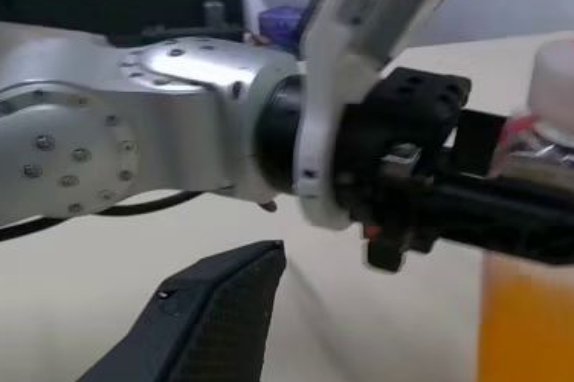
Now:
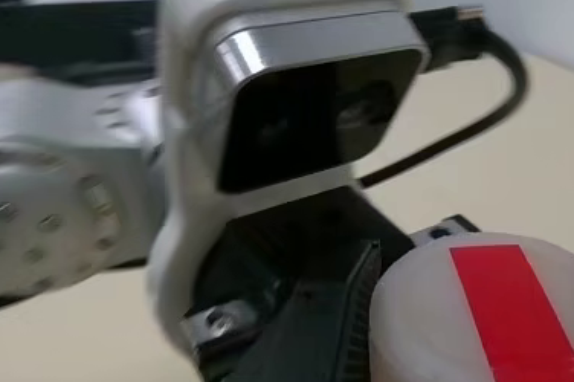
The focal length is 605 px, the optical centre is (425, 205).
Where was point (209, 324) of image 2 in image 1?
moved
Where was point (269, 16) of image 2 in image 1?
moved
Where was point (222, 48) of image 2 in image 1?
moved
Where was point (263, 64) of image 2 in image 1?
moved
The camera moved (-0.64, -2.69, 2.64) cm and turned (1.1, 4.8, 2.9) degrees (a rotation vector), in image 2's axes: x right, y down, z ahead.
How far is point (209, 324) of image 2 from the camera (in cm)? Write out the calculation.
In image 1: it moved, so can't triangulate
Estimated depth ≈ 14.2 cm
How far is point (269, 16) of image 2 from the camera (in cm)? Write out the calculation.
In image 1: it moved, so can't triangulate
Estimated depth ≈ 11.1 cm
